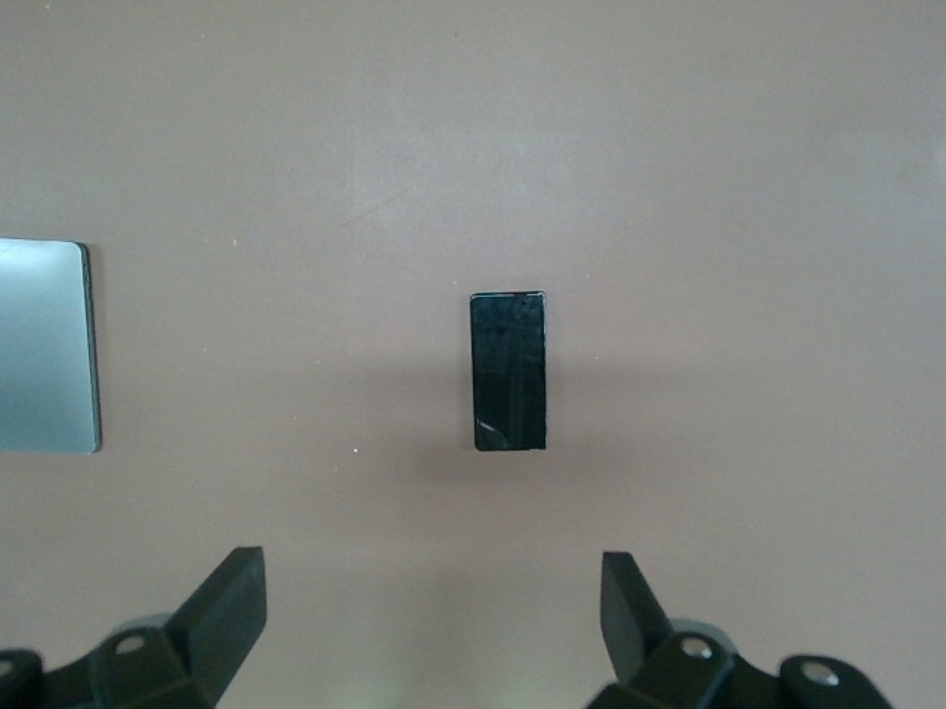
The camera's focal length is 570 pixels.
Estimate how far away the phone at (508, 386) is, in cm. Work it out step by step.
True size ≈ 15.6 cm
Edges: (507, 293), (509, 450)
Size in the image = √((509 − 507)² + (450 − 293)²) = 157 px
Distance from the camera = focal length × true size / size in the image = 570 × 15.6 / 157 = 56.6 cm
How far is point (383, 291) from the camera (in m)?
0.553
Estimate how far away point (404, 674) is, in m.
0.623
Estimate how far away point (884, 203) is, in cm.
53.4
